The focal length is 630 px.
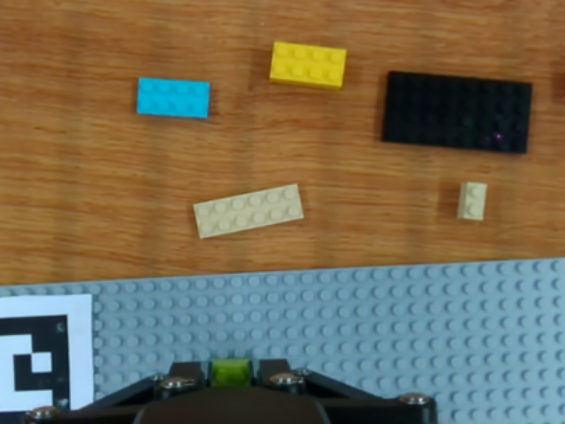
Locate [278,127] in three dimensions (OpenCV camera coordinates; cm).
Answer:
(-0.2, -3.9, 28.9)

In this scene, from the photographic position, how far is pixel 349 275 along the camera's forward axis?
0.288 m

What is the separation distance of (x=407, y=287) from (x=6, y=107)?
0.202 metres

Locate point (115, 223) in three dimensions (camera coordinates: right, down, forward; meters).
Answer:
(-0.077, 0.005, 0.284)

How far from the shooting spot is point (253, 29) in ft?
0.950

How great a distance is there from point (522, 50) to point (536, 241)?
3.41 inches

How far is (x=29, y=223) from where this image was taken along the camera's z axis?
11.10 inches

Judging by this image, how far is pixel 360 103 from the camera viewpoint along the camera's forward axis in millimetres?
291

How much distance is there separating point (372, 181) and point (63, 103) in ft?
0.484

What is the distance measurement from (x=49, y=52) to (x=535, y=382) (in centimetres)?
26.7

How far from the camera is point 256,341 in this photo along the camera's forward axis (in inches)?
11.23

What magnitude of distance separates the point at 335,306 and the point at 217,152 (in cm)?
8.9

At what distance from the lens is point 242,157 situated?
0.945 ft

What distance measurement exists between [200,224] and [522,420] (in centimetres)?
16.9

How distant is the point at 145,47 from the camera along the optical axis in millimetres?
287

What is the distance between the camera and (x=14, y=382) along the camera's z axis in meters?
0.277

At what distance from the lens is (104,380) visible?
0.282 metres

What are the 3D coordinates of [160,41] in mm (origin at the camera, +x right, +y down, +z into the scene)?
(-57, -79, 287)
